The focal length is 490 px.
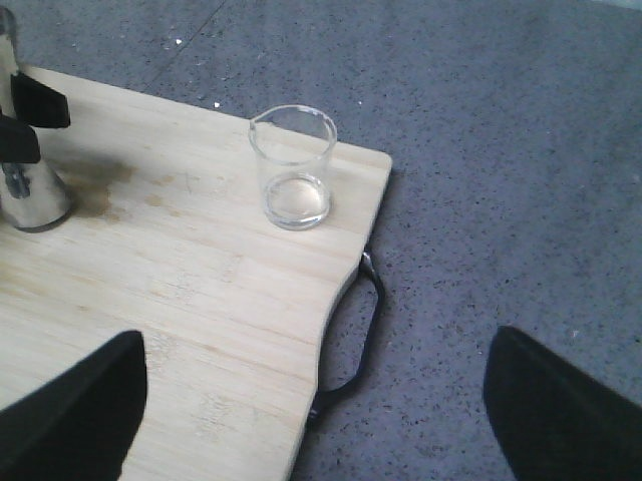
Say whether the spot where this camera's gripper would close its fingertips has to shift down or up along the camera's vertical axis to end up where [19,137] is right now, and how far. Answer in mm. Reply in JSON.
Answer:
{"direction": "up", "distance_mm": 77}

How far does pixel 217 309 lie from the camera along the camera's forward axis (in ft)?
0.872

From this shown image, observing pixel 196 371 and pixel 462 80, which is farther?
pixel 462 80

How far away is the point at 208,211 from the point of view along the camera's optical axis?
308 mm

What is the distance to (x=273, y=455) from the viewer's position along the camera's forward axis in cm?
22.1

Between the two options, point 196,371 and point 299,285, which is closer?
point 196,371

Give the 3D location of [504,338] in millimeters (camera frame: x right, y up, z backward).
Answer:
(39, -24, -108)

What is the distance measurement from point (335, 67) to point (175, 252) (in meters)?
0.244

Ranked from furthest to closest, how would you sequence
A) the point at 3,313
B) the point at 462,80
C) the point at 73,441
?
the point at 462,80, the point at 3,313, the point at 73,441

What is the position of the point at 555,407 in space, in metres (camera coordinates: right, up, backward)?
(0.041, -0.031, -0.088)

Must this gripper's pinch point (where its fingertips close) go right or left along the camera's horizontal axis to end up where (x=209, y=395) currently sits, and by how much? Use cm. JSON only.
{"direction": "left", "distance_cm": 5.6}

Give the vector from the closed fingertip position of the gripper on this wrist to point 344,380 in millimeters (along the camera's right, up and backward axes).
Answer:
(10, -48, -144)

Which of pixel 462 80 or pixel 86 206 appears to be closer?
pixel 86 206

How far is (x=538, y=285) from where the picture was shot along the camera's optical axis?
0.306 m

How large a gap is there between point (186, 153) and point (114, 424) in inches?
10.52

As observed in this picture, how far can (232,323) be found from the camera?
0.855ft

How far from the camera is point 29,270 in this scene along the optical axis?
276 millimetres

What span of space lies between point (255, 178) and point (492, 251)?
163 millimetres

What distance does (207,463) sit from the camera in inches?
8.58

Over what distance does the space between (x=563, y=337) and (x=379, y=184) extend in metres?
0.143

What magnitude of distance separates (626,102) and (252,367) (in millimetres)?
393

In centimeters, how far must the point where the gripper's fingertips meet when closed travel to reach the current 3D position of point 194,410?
14.1

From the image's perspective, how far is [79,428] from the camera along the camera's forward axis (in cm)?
8.3

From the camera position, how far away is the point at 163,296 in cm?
26.9

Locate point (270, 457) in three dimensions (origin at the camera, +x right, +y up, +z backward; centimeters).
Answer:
(-2.4, -10.2, -22.0)

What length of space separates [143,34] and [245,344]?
344mm

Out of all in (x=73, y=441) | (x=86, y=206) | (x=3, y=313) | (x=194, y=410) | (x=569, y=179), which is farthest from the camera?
(x=569, y=179)
